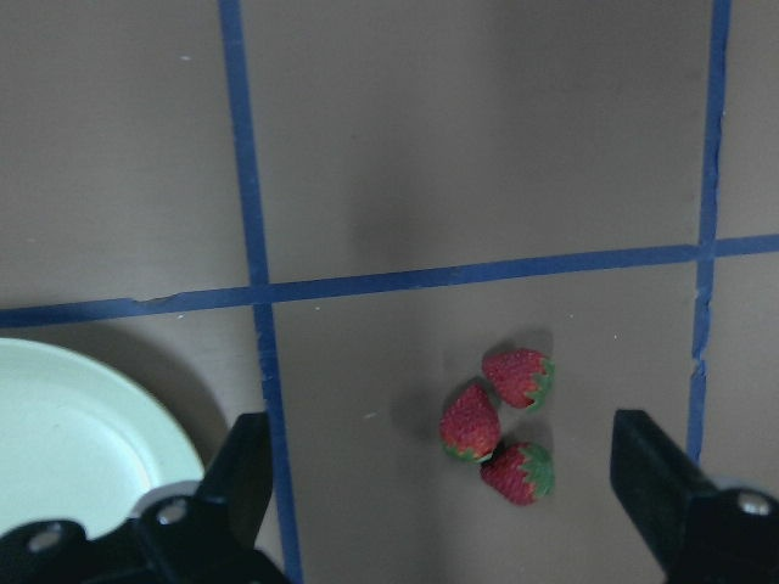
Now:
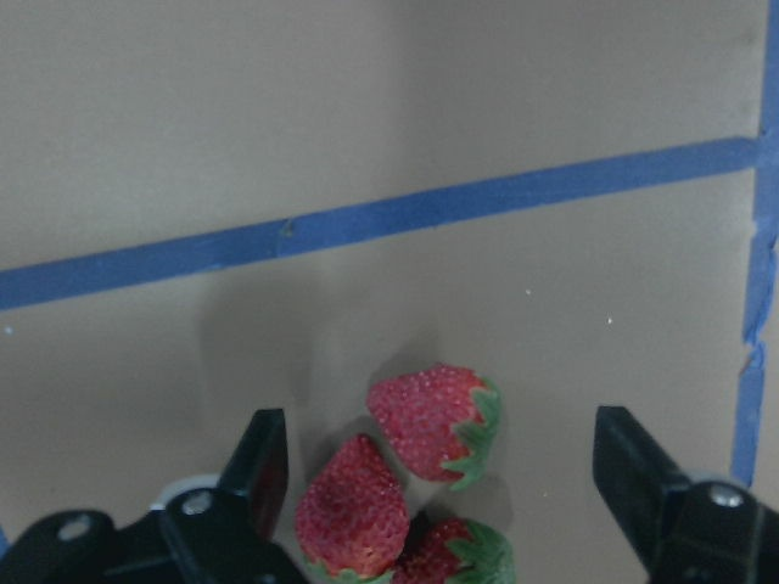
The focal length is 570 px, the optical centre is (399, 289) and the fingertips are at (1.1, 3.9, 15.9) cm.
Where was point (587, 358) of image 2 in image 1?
[602, 356]
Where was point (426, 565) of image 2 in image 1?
[505, 462]
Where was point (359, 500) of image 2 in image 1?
[477, 413]
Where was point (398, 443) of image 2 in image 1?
[500, 384]
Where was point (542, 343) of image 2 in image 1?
[577, 345]
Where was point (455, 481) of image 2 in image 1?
[529, 404]
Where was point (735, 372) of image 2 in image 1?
[688, 376]
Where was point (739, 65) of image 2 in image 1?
[686, 209]
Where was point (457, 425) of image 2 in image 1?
[533, 375]
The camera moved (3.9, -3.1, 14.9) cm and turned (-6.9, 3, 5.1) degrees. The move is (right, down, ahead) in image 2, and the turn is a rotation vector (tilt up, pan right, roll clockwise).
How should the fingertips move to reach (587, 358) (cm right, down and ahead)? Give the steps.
Same point in image 1: (602, 356)
Lens distortion: small
Without the rotation = (602, 356) rotated by (6.9, -3, -5.1) degrees = (570, 270)
Disparity in y = 270 - 358 = -88 px
Pixels from centre = 270 - 289 = -19 px
Depth = (focal length * move down - pixels from centre * move ahead) / disparity = (570 * (-3.1) - (-19) * 14.9) / (-88) = (-1767 - (-283.1)) / (-88) = -1483.9 / (-88) = 16.9 cm
Right of the camera = (x - centre x) * depth / focal length = (587 - 399) * 16.9 / 570 = 5.6 cm
Down from the camera = (y - centre y) * depth / focal length = (358 - 289) * 16.9 / 570 = 2.0 cm
From the fingertips = (right, down, depth) - fingertips = (5.6, 2.0, 16.9) - (1.1, 3.9, 15.9) = (4.5, -1.9, 1.0) cm
Is that point where the fingertips would close? maybe
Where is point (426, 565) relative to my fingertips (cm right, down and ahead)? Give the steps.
Same point in image 1: (505, 462)
Lens distortion: small
Without the rotation = (505, 462) rotated by (6.9, -3, -5.1) degrees = (483, 380)
Disparity in y = 380 - 565 = -185 px
Pixels from centre = 380 - 289 = 91 px
Depth = (focal length * move down - pixels from centre * move ahead) / disparity = (570 * (-3.1) - 91 * 14.9) / (-185) = (-1767 - 1355.9) / (-185) = -3122.9 / (-185) = 16.9 cm
Right of the camera = (x - centre x) * depth / focal length = (426 - 399) * 16.9 / 570 = 0.8 cm
Down from the camera = (y - centre y) * depth / focal length = (565 - 289) * 16.9 / 570 = 8.2 cm
From the fingertips = (right, down, depth) - fingertips = (0.8, 8.2, 16.9) - (1.1, 3.9, 15.9) = (-0.3, 4.3, 1.0) cm
Is that point where the fingertips would close? no
